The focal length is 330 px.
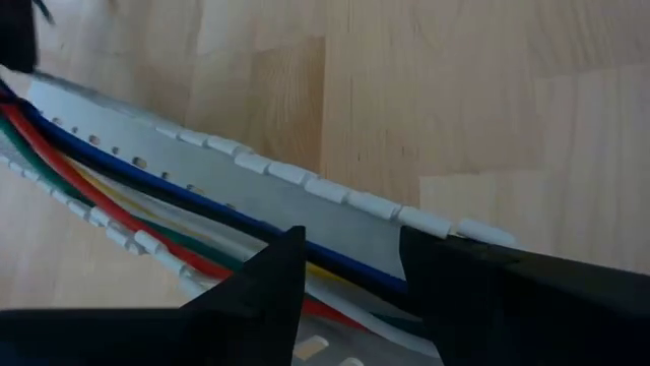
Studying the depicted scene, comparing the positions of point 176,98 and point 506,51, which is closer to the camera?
point 506,51

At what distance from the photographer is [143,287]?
0.561ft

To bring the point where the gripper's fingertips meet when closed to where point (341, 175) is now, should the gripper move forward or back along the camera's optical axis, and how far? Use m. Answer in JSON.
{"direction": "forward", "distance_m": 0.034}

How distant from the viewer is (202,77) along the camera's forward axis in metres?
0.191

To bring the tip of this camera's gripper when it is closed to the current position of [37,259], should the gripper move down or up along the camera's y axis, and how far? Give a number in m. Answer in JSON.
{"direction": "down", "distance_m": 0.029}

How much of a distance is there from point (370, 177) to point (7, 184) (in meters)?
0.277

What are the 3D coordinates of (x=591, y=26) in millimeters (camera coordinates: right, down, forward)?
(97, -59, 120)

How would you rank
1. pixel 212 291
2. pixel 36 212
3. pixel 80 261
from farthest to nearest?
pixel 36 212 → pixel 80 261 → pixel 212 291

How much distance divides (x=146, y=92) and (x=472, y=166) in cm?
19.6

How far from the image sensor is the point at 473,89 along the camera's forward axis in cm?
13.1

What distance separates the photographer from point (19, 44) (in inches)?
6.18

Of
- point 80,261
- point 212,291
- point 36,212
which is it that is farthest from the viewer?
point 36,212

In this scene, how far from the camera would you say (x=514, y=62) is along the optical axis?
0.128 m

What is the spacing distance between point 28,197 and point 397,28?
0.875 ft

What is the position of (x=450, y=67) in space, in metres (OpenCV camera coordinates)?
(0.051, -0.049, 0.137)

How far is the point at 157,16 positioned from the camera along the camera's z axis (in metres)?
0.222

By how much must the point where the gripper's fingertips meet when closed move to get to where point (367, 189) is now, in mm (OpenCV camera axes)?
(7, -17, 29)

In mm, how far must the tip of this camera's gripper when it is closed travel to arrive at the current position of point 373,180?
37

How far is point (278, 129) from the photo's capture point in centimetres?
16.2

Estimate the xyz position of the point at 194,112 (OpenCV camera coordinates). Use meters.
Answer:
(-0.076, -0.042, 0.187)

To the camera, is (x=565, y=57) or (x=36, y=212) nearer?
(x=565, y=57)

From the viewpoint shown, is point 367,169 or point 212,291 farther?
point 367,169

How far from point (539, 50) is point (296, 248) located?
0.119 metres

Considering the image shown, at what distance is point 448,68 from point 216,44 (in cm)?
13.4

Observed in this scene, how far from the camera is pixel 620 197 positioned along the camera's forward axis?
0.105 m

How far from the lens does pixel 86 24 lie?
0.254 m

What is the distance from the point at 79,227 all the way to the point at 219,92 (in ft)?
0.403
